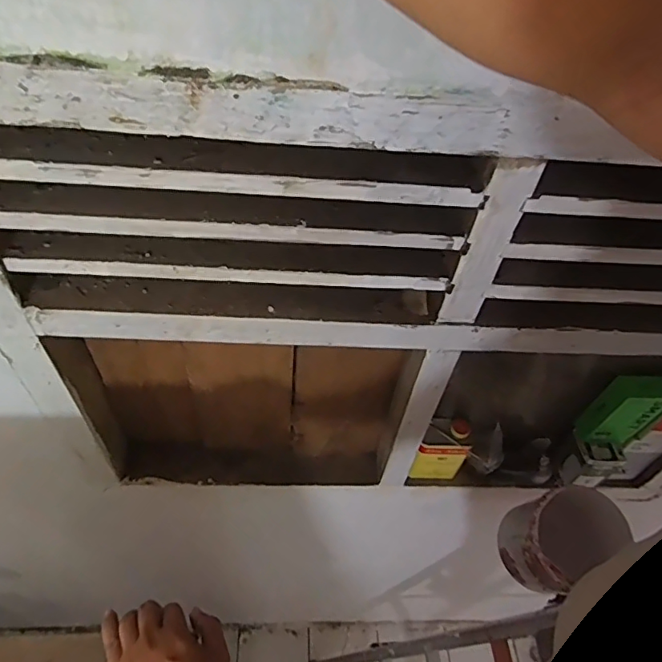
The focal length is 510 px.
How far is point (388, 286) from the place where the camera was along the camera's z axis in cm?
66.9

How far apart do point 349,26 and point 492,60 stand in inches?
7.22

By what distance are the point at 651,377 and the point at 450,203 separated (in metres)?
0.701

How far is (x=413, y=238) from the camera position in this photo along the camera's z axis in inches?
24.15

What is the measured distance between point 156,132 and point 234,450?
0.786 metres

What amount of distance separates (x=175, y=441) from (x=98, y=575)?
119.1cm

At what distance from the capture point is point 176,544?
2123 millimetres

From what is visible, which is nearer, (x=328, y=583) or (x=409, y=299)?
(x=409, y=299)

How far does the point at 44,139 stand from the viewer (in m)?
0.536

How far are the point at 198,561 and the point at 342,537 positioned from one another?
642 mm

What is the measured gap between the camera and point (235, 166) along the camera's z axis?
21.01 inches

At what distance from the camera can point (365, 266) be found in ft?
2.144

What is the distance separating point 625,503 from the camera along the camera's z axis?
4.217ft

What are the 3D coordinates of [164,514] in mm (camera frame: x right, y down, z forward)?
(-669, 736, 2047)

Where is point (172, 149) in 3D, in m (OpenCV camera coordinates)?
(-0.171, -0.196, 0.549)

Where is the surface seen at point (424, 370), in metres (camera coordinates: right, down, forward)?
(0.149, 0.063, 0.811)

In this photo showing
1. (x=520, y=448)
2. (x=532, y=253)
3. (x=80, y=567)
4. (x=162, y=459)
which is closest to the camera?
(x=532, y=253)

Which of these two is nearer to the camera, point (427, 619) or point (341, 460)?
point (341, 460)

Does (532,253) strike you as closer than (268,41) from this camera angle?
No

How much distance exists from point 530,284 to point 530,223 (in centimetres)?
10.3

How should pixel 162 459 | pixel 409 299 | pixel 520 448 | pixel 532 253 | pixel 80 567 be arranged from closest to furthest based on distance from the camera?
1. pixel 532 253
2. pixel 409 299
3. pixel 162 459
4. pixel 520 448
5. pixel 80 567

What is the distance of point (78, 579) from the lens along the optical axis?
181.6cm

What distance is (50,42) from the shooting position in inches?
16.51
